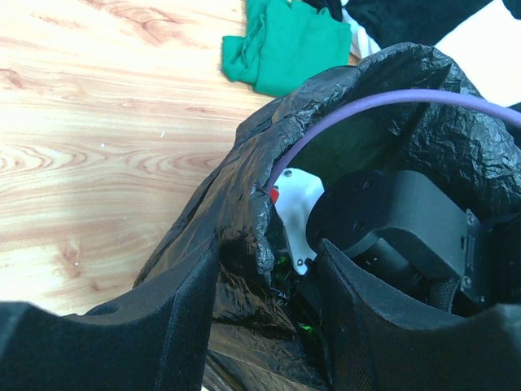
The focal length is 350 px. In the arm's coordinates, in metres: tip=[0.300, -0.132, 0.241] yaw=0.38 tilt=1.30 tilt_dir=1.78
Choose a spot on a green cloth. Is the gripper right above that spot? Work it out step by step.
Green cloth: at (293, 45)
Where the gripper would land: (147, 293)
Gap right in the image ≈ 0.138 m
Gap up in the image ≈ 0.340 m
Image right, in the arm's axes = (cos(yaw), sin(yaw)) = (cos(0.38), sin(0.38)) = (0.929, 0.371)
Image up, in the arm's axes = (-sin(yaw), cos(yaw)) = (-0.371, 0.929)
Move = gap right · image right + gap up · image up = 0.138 · (0.929, 0.371) + 0.340 · (-0.371, 0.929) = (0.002, 0.367) m
Target = tip + move = (0.300, -0.132) + (0.002, 0.367) = (0.302, 0.235) m
Distance to move = √(0.002² + 0.367²) = 0.367 m
Lined up (within 0.02 m)? 0.367 ≥ 0.02, so no
